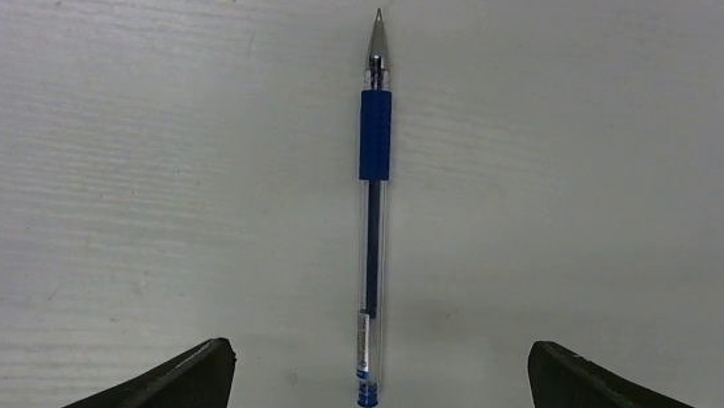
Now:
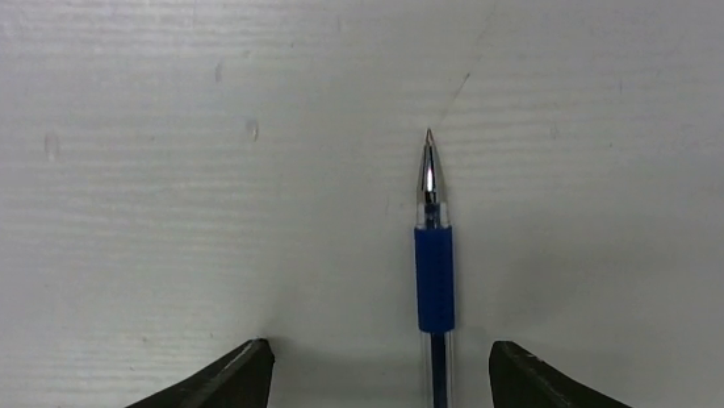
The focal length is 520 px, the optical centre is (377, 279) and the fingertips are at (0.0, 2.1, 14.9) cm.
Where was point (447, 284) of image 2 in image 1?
[385, 140]
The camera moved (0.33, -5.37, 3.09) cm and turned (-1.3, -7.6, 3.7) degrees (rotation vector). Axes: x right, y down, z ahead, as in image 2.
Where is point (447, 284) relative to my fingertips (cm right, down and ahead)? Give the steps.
In image 1: (385, 140)
Lens distortion: small
With the camera's turn undone = (385, 140) rotated by (1.3, 7.6, -3.7) degrees = (445, 123)
Shift in y = 123 - 284 = -161 px
Pixels from centre = 123 - 279 = -156 px
Depth = (focal length * move down - pixels from centre * move ahead) / shift = (520 * (-5.37) - (-156) * 3.09) / (-161) = (-2792.4 - (-482.04)) / (-161) = -2310.36 / (-161) = 14.4 cm
Right of the camera = (x - centre x) * depth / focal length = (447 - 377) * 14.4 / 520 = 1.9 cm
Down from the camera = (y - centre y) * depth / focal length = (284 - 279) * 14.4 / 520 = 0.1 cm
Offset = (right, down, depth) - fingertips = (1.9, 0.1, 14.4) - (0.0, 2.1, 14.9) = (1.9, -2.0, -0.5) cm
Between the fingers? maybe
